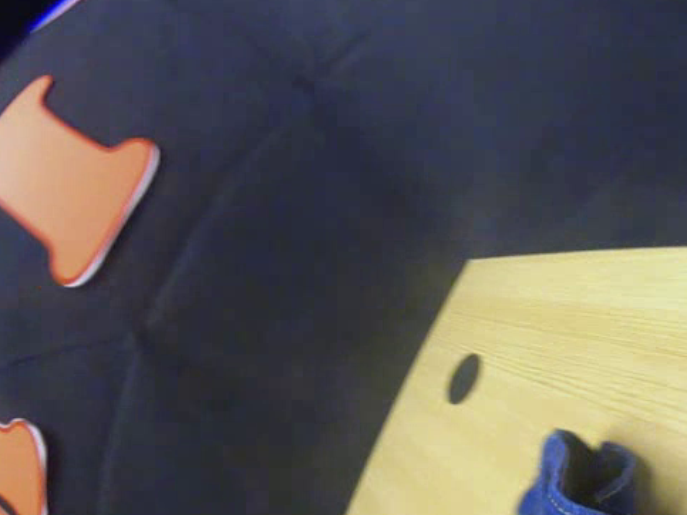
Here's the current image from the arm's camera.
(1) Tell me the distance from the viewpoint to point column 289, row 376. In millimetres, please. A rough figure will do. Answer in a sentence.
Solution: Point column 289, row 376 appears at a camera distance of 472 mm.
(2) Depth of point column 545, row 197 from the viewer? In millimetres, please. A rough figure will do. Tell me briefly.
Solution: Point column 545, row 197 sits 473 mm from the camera.
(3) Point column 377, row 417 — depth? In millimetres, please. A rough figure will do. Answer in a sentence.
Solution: The range from the camera to point column 377, row 417 is 483 mm.
